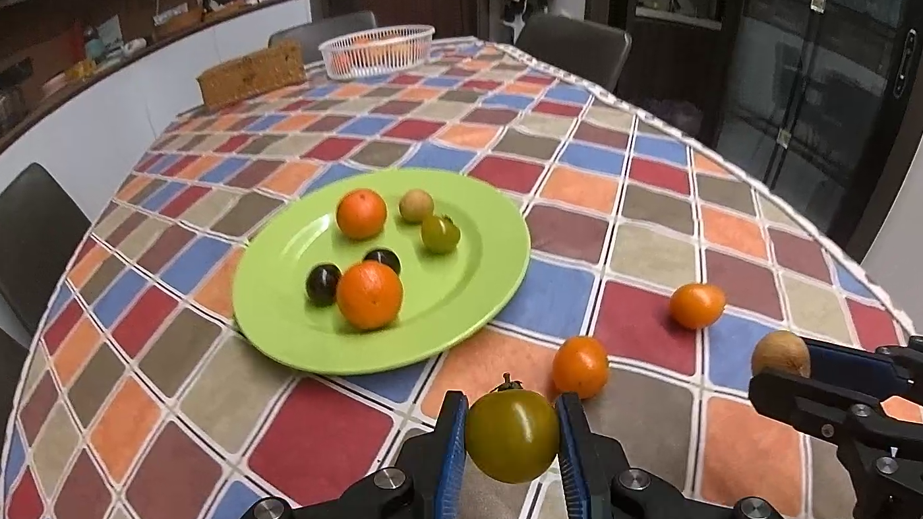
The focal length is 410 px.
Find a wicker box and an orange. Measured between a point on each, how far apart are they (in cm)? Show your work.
Wicker box: pixel (271, 68), depth ≈ 67.3 cm
Orange: pixel (370, 288), depth ≈ 21.8 cm
Gap across the image ≈ 67.7 cm
Depth gap = 67.3 - 21.8 = 45.5 cm
Straight-line distance = √(gap across the image² + depth gap²) = √(67.7² + 45.5²) = 81.6 cm
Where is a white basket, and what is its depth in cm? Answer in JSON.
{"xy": [400, 47], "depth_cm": 67.0}
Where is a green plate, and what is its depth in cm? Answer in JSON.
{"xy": [455, 294], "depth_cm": 25.5}
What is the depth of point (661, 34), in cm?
176.9
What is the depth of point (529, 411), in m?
0.105
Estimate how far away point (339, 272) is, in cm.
25.2
